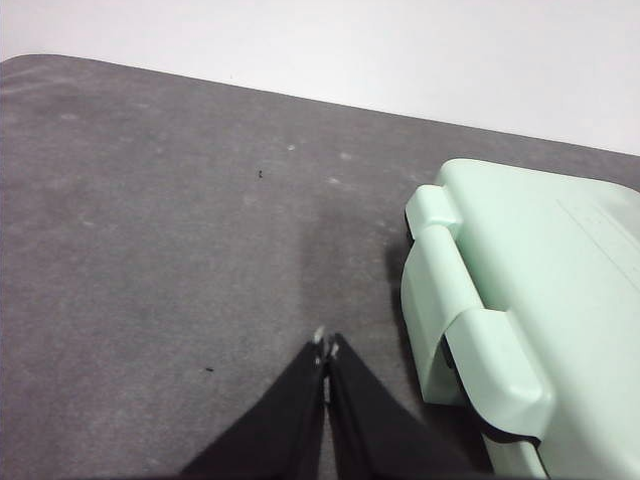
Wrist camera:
Of the surface at (15, 138) and the surface at (502, 157), the more distant from the viewpoint is the surface at (502, 157).
Measured from the camera, the surface at (213, 17) is 617 millimeters away.
Between the surface at (525, 104) and the surface at (288, 337), the lens is nearest to the surface at (288, 337).
By my estimate, the surface at (339, 187) is 458 millimeters from the camera.
The distance between the lens and the surface at (402, 173) is 515 millimeters.
In the real scene, the surface at (525, 104) and the surface at (15, 138) are separated by 664 millimeters, point to point.
The distance separating the surface at (502, 157) and the surface at (339, 187) is roughly 288 millimeters.
